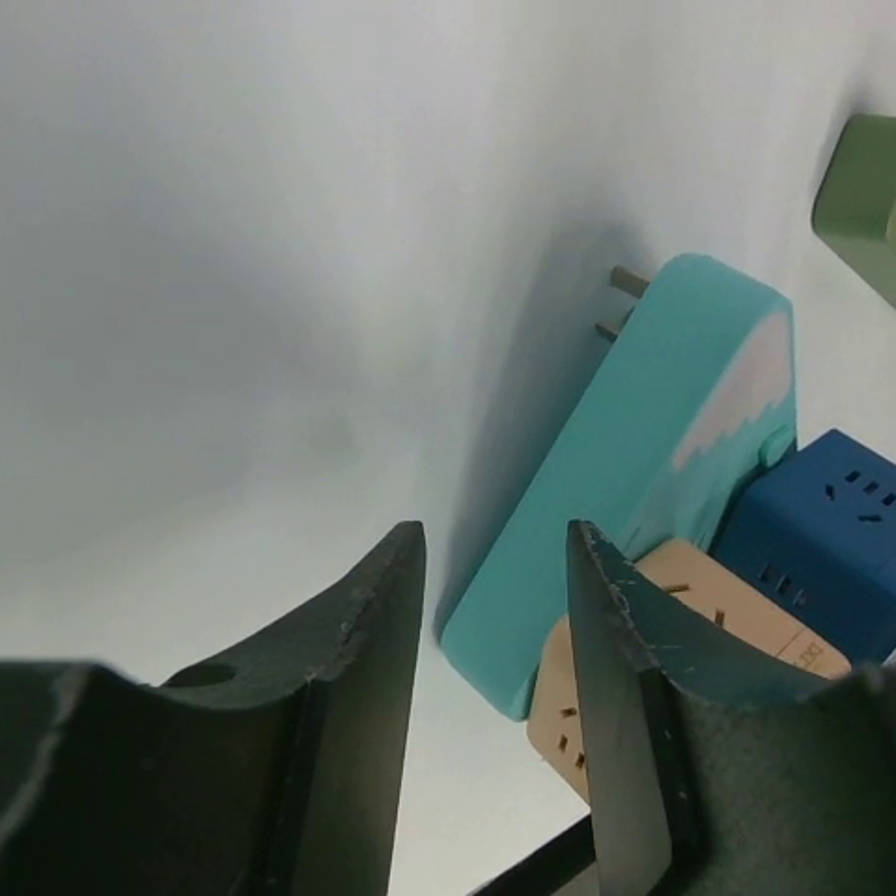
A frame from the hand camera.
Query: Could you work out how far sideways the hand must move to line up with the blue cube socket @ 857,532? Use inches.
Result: Something like 4.2 inches to the right.
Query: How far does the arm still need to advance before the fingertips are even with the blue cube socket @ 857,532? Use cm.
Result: 3.5 centimeters more.
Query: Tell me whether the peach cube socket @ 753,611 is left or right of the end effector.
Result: It's right for the peach cube socket @ 753,611.
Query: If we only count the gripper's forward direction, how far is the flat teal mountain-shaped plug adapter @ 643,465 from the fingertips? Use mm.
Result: 32 millimeters from the fingertips.
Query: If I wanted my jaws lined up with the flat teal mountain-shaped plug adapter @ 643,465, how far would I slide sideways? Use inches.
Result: Roughly 1.5 inches to the right for the flat teal mountain-shaped plug adapter @ 643,465.
